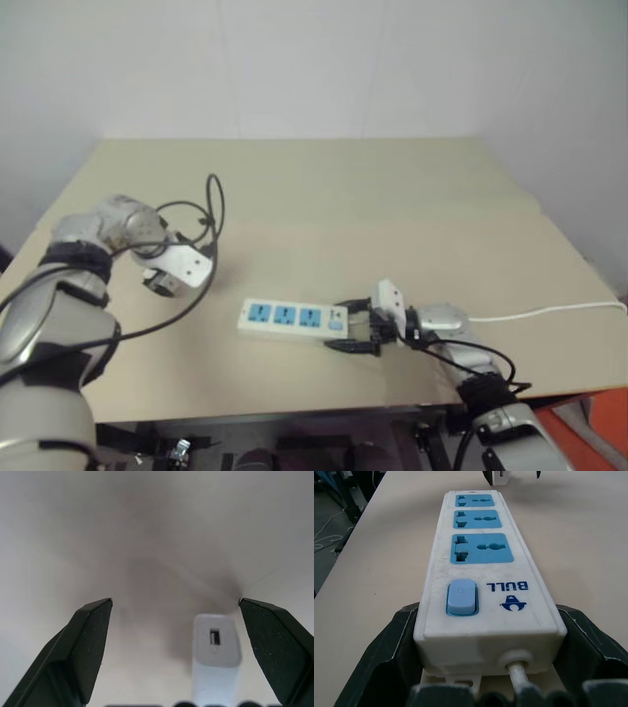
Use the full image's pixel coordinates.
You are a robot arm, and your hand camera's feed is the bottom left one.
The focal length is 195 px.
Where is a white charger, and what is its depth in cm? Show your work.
Pixel: (216, 643)
Endpoints: (193, 660), (241, 661)
Size in the image = √((241 - 193)² + (661 - 660)²) = 48 px
Physical size ≈ 2.2 cm
Distance from the camera = focal length · physical size / size in the image = 195 · 2.2 / 48 = 8.9 cm
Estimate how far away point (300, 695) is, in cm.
6.2
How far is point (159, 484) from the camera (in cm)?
7.9
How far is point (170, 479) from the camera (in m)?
0.08
